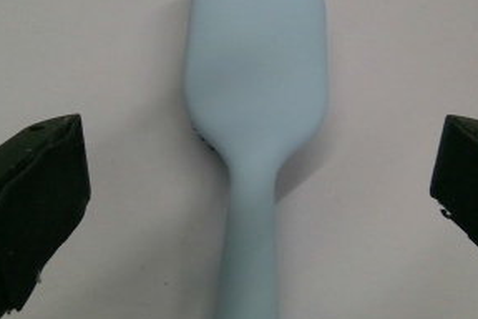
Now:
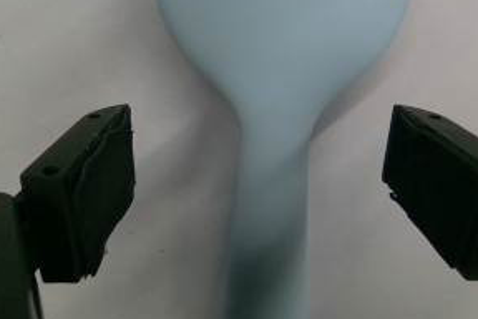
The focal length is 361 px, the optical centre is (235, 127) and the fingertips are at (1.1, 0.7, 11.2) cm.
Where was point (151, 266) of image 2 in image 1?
[153, 299]
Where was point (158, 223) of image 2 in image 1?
[164, 262]
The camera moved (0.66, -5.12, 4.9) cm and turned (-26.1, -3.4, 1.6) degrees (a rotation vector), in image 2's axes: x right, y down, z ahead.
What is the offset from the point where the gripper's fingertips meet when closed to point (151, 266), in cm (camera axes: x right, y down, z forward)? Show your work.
In image 1: (153, 299)
Lens distortion: small
Without the rotation = (153, 299) rotated by (26.1, 3.4, -1.6) degrees = (185, 124)
Disparity in y = 124 − 266 = -142 px
Pixels from centre = 124 − 127 = -3 px
Depth = (focal length × move down − pixels from centre × move ahead) / disparity = (361 × (-5.12) − (-3) × 4.9) / (-142) = (-1848.32 − (-14.7)) / (-142) = -1833.62 / (-142) = 12.9 cm
Right of the camera = (x − centre x) × depth / focal length = (151 − 235) × 12.9 / 361 = -3.0 cm
Down from the camera = (y − centre y) × depth / focal length = (266 − 127) × 12.9 / 361 = 5.0 cm
Offset = (right, down, depth) − fingertips = (-3.0, 5.0, 12.9) − (1.1, 0.7, 11.2) = (-4.1, 4.3, 1.7) cm
Between the fingers? no
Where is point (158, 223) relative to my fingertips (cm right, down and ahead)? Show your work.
In image 1: (164, 262)
Lens distortion: small
Without the rotation = (164, 262) rotated by (26.1, 3.4, -1.6) degrees = (191, 93)
Disparity in y = 93 − 223 = -130 px
Pixels from centre = 93 − 127 = -34 px
Depth = (focal length × move down − pixels from centre × move ahead) / disparity = (361 × (-5.12) − (-34) × 4.9) / (-130) = (-1848.32 − (-166.6)) / (-130) = -1681.72 / (-130) = 12.9 cm
Right of the camera = (x − centre x) × depth / focal length = (158 − 235) × 12.9 / 361 = -2.8 cm
Down from the camera = (y − centre y) × depth / focal length = (223 − 127) × 12.9 / 361 = 3.4 cm
Offset = (right, down, depth) − fingertips = (-2.8, 3.4, 12.9) − (1.1, 0.7, 11.2) = (-3.9, 2.7, 1.7) cm
Between the fingers? no
